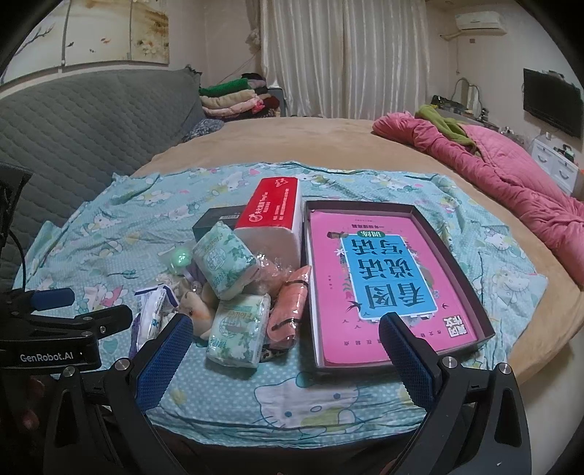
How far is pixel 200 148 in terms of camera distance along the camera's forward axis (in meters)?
0.899

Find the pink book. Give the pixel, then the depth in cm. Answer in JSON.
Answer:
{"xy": [387, 277], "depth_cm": 28.8}

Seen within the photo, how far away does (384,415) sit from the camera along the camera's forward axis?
0.507 ft

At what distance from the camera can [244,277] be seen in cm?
21.1

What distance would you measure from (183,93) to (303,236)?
63.86 inches

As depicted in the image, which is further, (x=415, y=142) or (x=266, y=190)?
(x=415, y=142)

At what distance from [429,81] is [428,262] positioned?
3352 mm

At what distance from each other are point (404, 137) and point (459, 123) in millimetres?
413

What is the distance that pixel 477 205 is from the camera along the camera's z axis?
43.2 cm

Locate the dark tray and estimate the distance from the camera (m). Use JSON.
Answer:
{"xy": [457, 279], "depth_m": 0.257}

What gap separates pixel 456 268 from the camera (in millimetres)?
263

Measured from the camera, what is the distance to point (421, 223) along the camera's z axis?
1.199ft

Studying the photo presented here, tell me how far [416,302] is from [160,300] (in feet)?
1.023

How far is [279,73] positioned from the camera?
2.082 metres

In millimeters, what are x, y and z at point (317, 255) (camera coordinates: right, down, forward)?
(43, 7, 328)

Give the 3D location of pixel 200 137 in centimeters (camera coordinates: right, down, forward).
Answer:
(-52.6, -68.1, 116.5)

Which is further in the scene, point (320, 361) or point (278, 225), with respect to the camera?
point (278, 225)

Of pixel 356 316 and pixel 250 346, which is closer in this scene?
pixel 250 346

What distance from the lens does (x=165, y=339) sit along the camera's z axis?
0.081 meters
